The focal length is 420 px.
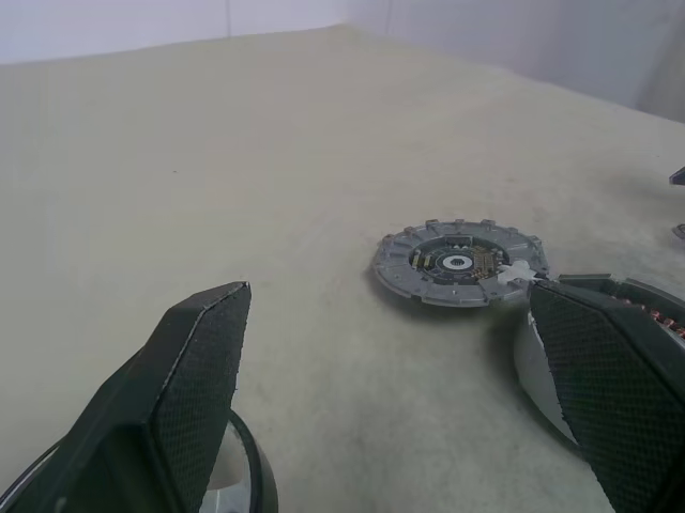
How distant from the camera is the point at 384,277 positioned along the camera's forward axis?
0.711 ft

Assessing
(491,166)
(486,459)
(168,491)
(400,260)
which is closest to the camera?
(168,491)

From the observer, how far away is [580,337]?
8.0cm

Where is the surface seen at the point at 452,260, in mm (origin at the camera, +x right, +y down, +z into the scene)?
(56, 1, 219)

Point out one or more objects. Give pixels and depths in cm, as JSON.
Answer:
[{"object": "spoked rotor", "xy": [459, 261], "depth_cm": 21.8}]

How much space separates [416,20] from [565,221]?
75.4cm

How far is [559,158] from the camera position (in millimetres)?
392

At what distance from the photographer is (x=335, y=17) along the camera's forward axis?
0.830 m

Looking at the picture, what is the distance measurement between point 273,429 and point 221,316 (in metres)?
0.093

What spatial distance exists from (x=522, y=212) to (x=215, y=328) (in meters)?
0.273

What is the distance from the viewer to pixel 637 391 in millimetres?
65

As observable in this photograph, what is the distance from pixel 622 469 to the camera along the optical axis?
2.70 inches

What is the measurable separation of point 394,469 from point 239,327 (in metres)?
0.093

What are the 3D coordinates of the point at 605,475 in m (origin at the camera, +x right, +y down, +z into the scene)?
(0.046, 0.038, 0.073)

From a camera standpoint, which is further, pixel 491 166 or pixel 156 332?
pixel 491 166

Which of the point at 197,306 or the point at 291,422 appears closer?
the point at 197,306

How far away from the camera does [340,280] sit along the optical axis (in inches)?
9.22

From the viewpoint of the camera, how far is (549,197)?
0.325 metres
